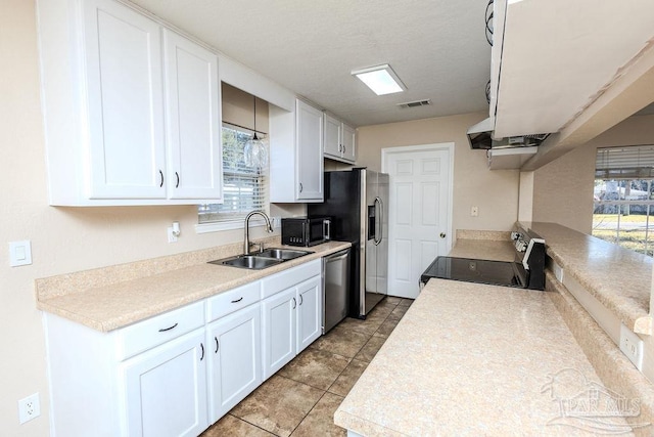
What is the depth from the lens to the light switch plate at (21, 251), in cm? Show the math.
Opposite edges: (20, 240), (20, 266)
True span parallel to the image plane ≈ 12.2 cm
Span in the image = 266 - 240 = 26 px
Focal length ≈ 310 px
Distance from the camera = focal length · true span / span in the image = 310 · 12.2 / 26 = 145.5 cm
